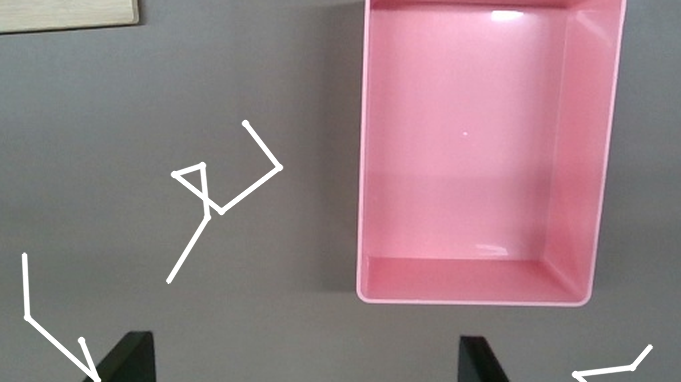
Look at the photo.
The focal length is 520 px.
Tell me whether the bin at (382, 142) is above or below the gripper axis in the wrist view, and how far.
2.6 cm up
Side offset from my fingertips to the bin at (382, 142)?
5.8 cm right
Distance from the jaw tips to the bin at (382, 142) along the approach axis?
43.8 cm
